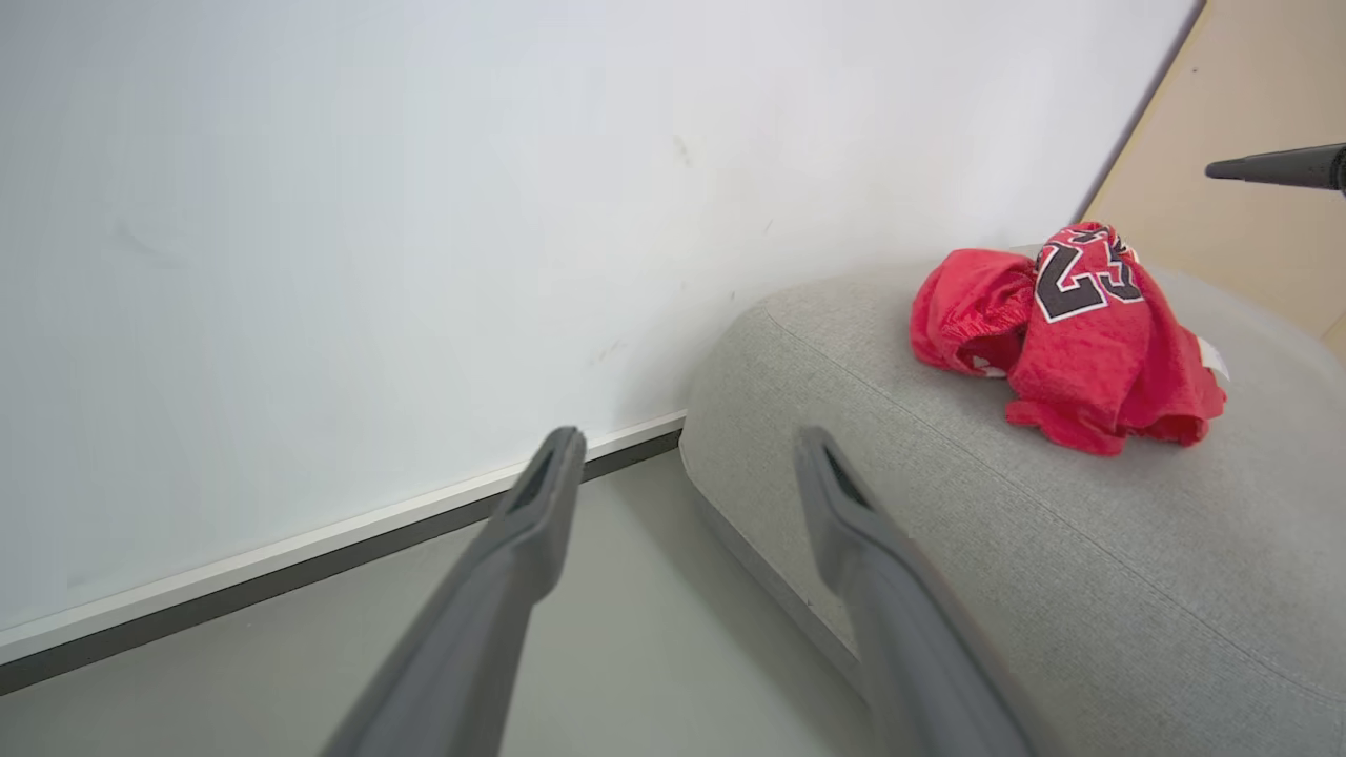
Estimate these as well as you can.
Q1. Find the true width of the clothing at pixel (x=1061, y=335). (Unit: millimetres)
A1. 152 millimetres

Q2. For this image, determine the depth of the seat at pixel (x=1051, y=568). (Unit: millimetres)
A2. 335 millimetres

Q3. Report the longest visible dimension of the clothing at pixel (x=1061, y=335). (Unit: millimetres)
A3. 220 millimetres

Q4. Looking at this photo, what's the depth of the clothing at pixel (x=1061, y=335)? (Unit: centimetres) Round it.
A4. 36 centimetres

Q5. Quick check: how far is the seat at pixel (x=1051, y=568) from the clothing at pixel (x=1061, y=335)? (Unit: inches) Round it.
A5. 6 inches

